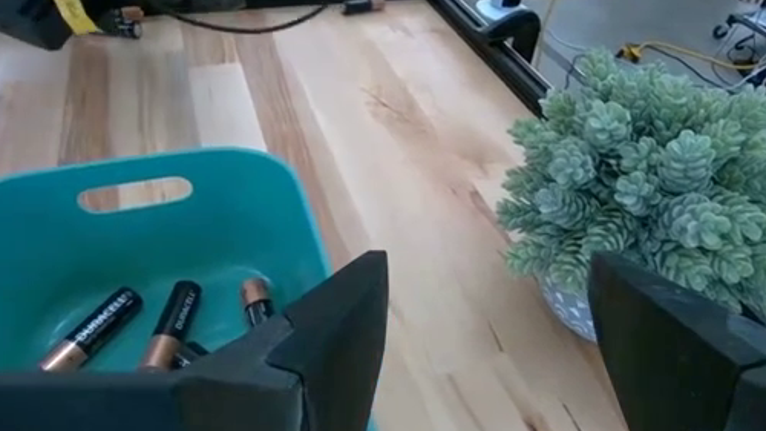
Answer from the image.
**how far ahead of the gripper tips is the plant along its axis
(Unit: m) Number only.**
0.09

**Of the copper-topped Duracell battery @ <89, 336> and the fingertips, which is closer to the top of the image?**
the fingertips

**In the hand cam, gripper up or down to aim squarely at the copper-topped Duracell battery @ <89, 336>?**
down

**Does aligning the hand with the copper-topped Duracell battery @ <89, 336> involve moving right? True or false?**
false

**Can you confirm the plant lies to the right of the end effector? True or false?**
true

